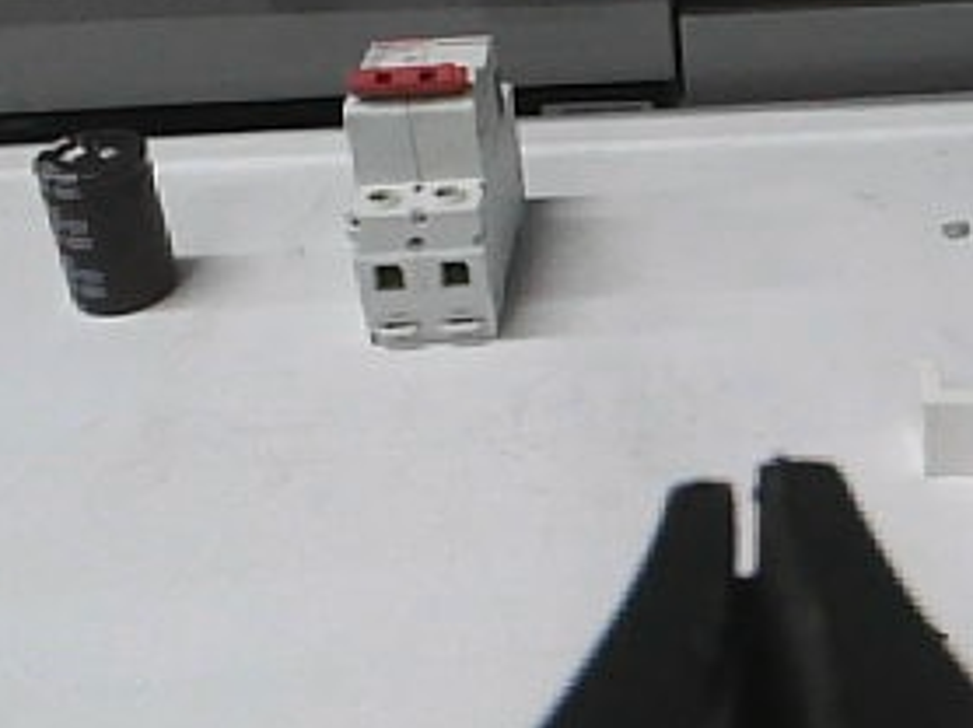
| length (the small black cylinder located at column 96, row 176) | 0.05 m. |
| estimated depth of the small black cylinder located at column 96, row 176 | 0.48 m. |
